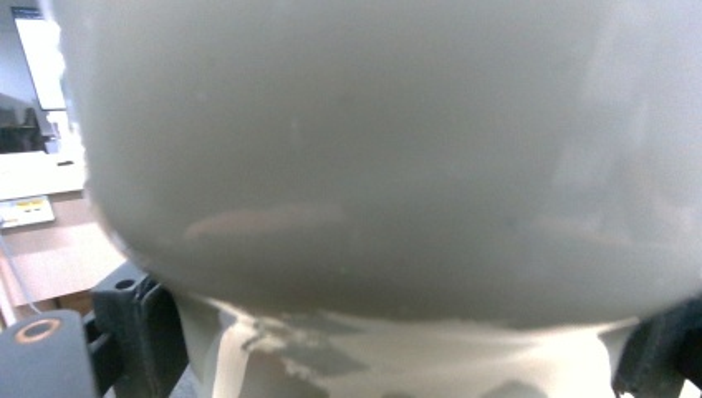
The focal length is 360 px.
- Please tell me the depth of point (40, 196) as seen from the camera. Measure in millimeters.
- Looks like 1098 mm.
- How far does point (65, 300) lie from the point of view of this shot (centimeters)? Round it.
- Somewhere near 147 cm.
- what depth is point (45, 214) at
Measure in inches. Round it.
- I'd estimate 44 in.
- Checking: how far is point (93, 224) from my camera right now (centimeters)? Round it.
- I'd estimate 120 cm.
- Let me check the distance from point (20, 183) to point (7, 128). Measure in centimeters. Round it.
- Somewhere around 266 cm.
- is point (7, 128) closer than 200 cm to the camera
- No.
